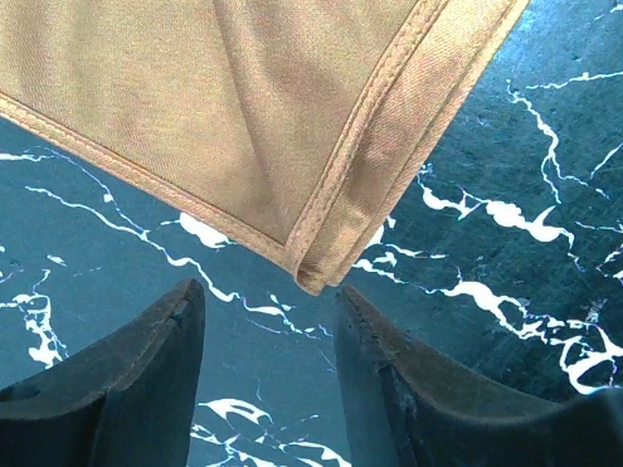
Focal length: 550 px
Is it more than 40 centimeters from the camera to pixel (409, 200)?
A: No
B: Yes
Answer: A
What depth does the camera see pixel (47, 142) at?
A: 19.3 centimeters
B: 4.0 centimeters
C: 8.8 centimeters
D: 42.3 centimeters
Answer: A
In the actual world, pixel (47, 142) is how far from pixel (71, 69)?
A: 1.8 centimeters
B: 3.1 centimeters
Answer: B
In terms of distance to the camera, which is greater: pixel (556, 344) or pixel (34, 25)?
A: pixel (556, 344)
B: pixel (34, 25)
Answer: A
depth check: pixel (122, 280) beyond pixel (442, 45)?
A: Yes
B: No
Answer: A
